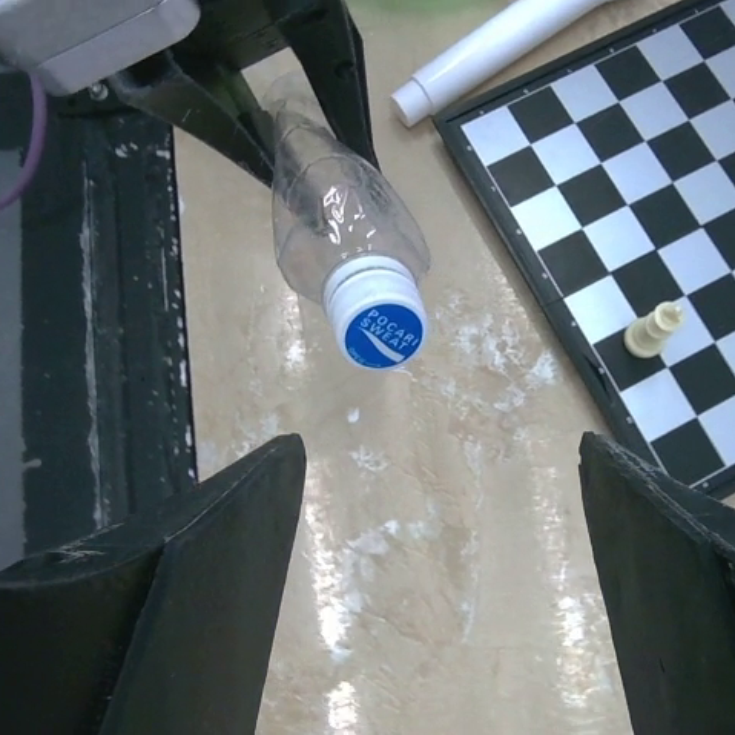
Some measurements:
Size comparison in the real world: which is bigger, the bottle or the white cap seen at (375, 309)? bottle
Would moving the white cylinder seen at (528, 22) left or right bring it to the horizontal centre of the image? left
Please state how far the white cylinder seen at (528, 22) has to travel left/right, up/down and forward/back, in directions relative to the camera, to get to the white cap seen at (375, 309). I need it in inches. 3 left, 9 down and 10 back
